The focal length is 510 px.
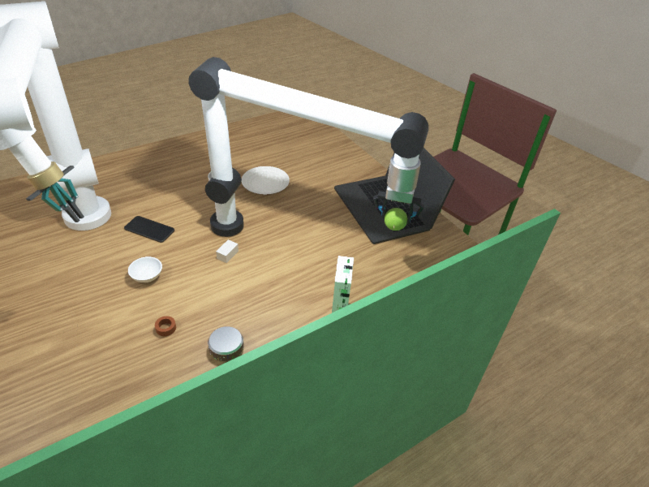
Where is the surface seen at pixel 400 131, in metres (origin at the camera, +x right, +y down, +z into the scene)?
(0.173, -0.255, 1.166)

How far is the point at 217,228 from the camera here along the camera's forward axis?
1.539 metres

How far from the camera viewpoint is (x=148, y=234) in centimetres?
153.6

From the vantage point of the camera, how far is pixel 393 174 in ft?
4.133

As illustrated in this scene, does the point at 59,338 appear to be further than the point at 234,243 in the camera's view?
No

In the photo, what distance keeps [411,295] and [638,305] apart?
6.203 feet

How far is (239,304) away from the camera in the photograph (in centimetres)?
136.5

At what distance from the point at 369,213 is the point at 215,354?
0.707 metres

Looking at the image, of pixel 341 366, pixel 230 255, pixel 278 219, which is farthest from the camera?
pixel 278 219

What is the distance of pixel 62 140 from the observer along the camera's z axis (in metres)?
1.370

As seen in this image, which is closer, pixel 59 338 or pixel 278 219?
pixel 59 338

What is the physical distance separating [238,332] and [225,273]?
0.794 feet

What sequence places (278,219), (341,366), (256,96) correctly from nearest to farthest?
(341,366) < (256,96) < (278,219)

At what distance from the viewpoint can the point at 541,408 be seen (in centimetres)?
202.7

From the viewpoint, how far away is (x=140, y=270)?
1428 millimetres

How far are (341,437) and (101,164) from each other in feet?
4.026

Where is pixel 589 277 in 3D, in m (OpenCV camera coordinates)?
(1.344, 0.175, 2.593)

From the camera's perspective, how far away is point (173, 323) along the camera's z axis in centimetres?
128.3

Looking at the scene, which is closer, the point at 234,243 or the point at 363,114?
the point at 363,114

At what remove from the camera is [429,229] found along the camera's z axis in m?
1.629

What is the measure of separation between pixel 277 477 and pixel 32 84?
1.176 metres

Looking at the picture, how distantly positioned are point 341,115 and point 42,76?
744 millimetres

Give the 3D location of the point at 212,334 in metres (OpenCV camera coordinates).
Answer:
(-0.272, 0.222, 1.245)
